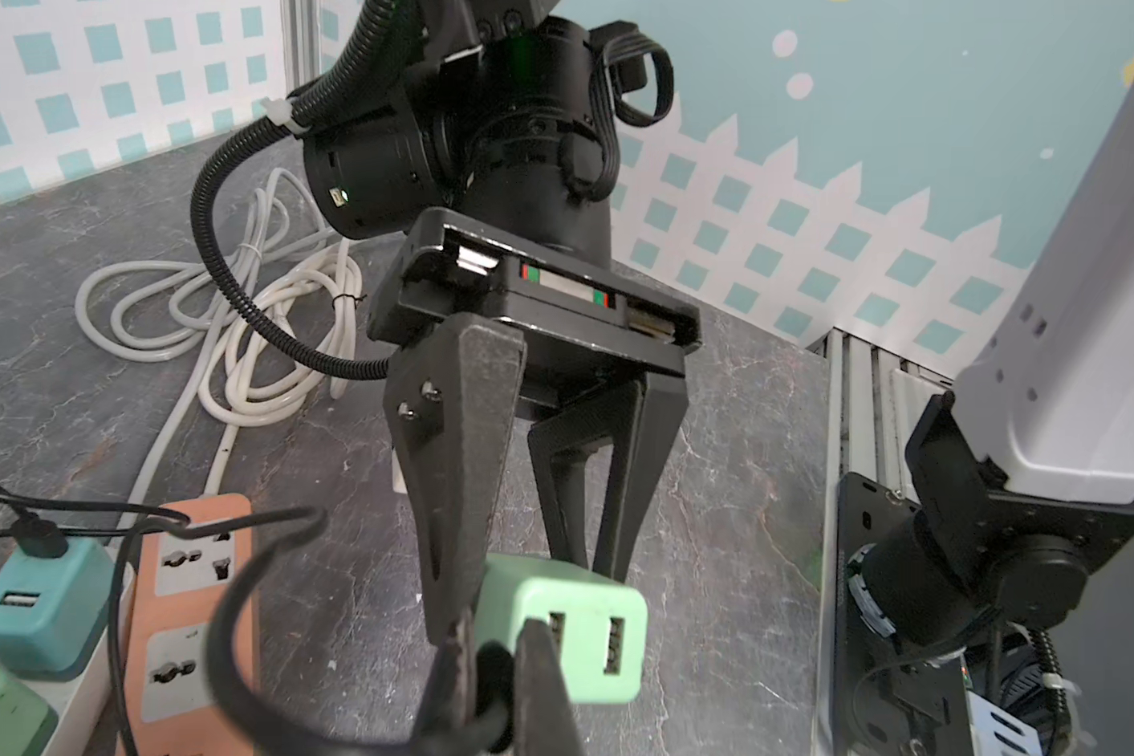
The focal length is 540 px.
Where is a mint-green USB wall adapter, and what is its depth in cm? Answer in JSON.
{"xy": [593, 610], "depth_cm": 13.2}
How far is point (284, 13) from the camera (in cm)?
68.9
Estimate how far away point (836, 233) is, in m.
0.54
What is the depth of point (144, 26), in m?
0.56
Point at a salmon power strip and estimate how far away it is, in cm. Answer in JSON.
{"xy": [184, 618], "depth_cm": 24.1}
